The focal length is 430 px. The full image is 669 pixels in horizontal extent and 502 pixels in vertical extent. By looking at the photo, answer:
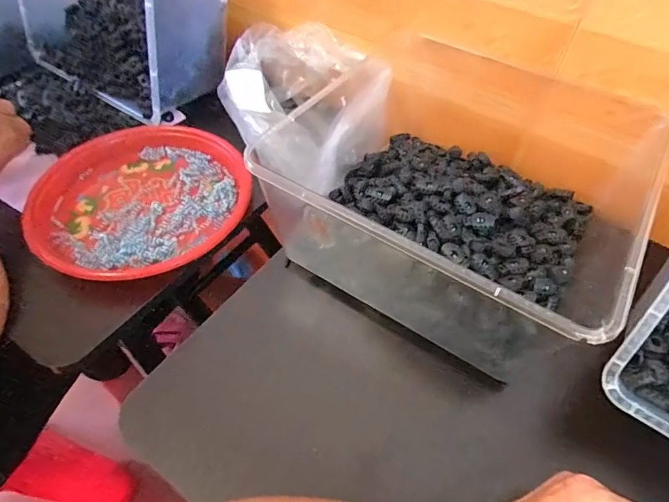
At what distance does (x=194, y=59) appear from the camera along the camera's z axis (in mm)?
624

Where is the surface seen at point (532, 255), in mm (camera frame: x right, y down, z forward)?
(179, 4, 395)

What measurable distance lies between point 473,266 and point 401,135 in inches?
10.72

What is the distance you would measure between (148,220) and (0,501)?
89.1cm

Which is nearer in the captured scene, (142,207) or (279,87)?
(142,207)

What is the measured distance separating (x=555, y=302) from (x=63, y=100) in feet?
2.242

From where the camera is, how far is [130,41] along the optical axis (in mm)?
650

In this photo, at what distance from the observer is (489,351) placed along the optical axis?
1.234 ft

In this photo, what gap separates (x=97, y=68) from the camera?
2.034ft

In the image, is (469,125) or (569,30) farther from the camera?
(469,125)

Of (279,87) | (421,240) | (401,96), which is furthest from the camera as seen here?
(279,87)

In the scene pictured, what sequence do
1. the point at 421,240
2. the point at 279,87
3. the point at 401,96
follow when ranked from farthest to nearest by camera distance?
1. the point at 279,87
2. the point at 401,96
3. the point at 421,240

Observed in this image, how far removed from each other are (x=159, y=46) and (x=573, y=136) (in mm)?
506

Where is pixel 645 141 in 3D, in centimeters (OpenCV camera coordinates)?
(31.2, -11.0, 43.5)

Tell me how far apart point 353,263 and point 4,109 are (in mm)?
441

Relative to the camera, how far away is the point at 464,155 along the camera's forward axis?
0.544m

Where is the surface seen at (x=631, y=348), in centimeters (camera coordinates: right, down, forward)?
(21.5, 7.1, 31.5)

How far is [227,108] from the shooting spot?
56.2 centimetres

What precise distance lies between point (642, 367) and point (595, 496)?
0.108m

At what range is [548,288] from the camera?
0.382 metres

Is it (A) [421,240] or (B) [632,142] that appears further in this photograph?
(B) [632,142]

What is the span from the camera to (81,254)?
46.6 centimetres

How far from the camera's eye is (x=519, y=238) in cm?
40.6
